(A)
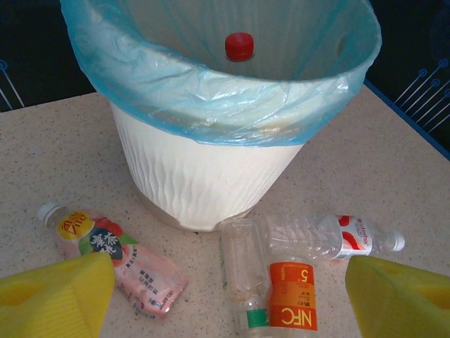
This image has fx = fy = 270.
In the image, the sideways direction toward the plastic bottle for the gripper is left.
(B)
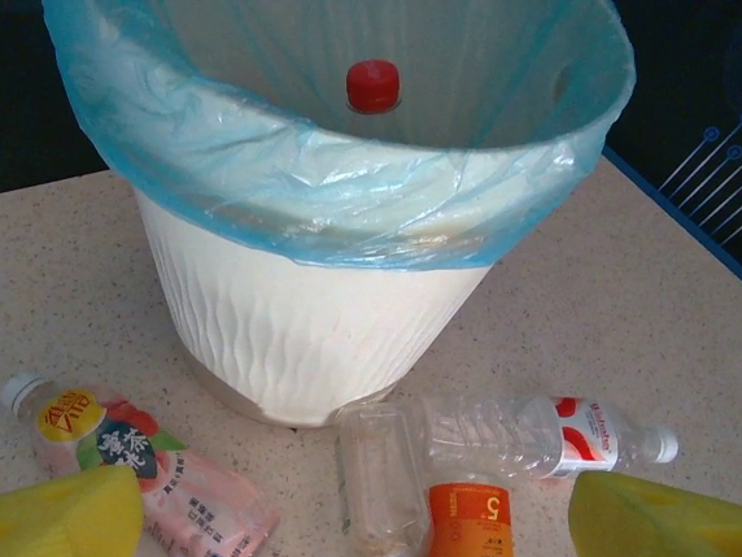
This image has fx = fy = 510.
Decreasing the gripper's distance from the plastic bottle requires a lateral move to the left.
